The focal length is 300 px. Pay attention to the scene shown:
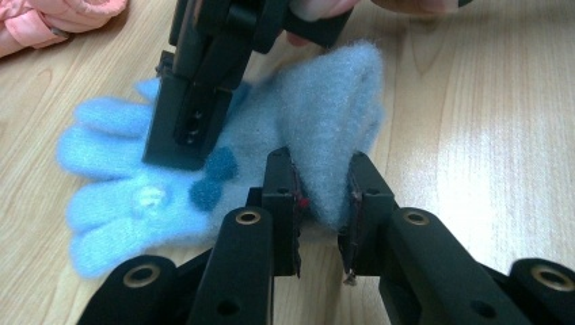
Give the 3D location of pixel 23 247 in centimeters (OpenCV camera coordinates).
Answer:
(-12.0, 3.8, 13.2)

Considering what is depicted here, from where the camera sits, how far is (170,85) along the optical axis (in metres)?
0.10

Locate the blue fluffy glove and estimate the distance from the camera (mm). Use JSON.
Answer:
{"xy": [204, 176], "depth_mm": 105}

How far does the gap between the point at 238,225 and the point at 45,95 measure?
0.18m

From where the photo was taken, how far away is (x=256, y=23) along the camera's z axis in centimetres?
7.8

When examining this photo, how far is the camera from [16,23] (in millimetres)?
174

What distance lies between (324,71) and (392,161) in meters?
0.05

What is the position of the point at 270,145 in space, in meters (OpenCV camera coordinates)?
(-0.006, -0.006, 0.105)

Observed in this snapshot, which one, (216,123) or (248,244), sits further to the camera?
(216,123)

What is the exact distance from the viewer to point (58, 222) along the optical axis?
136mm

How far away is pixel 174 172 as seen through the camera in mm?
118

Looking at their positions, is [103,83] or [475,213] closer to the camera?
[475,213]

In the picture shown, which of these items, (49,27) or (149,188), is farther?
(49,27)

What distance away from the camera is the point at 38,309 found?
0.12 metres

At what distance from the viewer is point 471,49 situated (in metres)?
0.15

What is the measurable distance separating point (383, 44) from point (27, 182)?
198mm

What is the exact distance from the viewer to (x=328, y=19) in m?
0.10

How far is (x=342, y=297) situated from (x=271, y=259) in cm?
5.7
